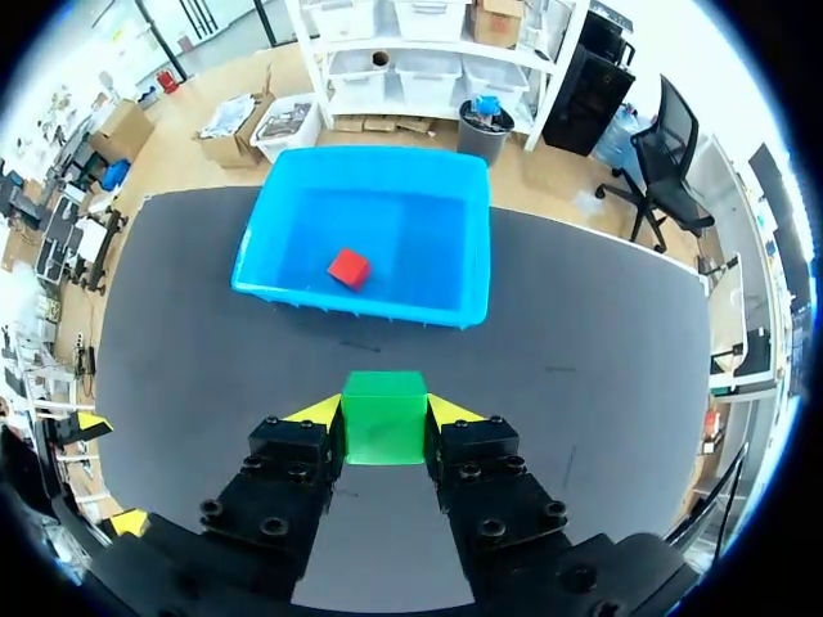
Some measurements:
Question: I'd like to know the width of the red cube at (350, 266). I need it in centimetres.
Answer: 3.5

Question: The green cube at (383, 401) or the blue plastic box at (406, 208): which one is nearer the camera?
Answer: green cube

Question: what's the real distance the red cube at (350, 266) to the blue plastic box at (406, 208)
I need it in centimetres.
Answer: 10.1

